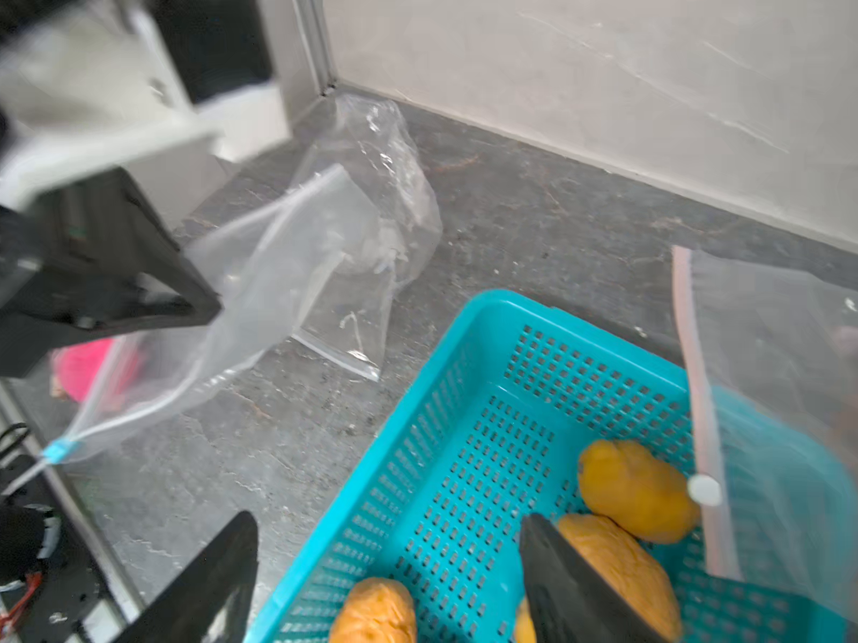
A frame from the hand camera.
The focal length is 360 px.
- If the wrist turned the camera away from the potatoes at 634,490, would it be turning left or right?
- Left
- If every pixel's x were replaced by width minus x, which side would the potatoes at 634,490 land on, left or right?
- Left
